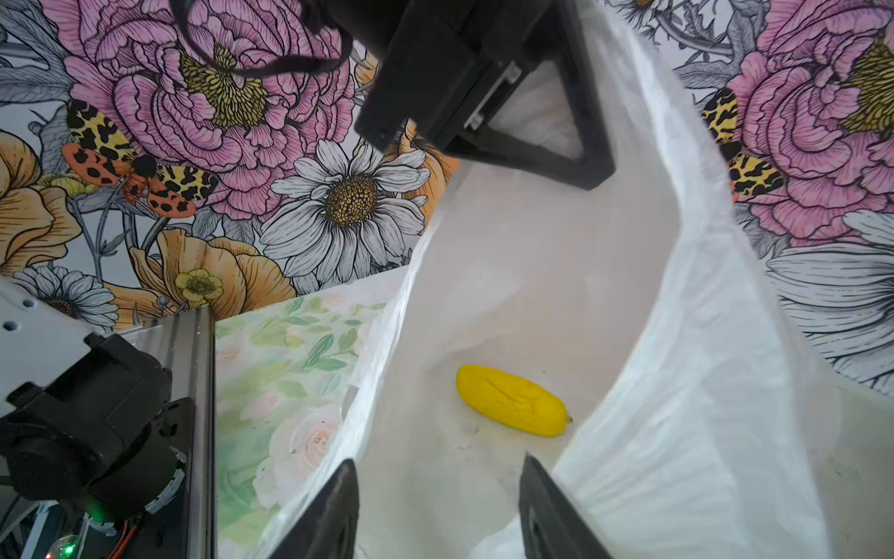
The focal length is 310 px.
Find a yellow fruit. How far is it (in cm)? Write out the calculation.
Pixel: (504, 397)
Edge pixels: (456, 381), (568, 420)
Apparent span = sqrt((568 - 456)**2 + (420 - 381)**2) = 119 px
True span ~ 12.3 cm
Distance = focal length * true span / apparent span = 310 * 12.3 / 119 = 32.0 cm
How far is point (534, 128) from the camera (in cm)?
13.8
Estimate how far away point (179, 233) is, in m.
0.48
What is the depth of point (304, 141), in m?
0.51
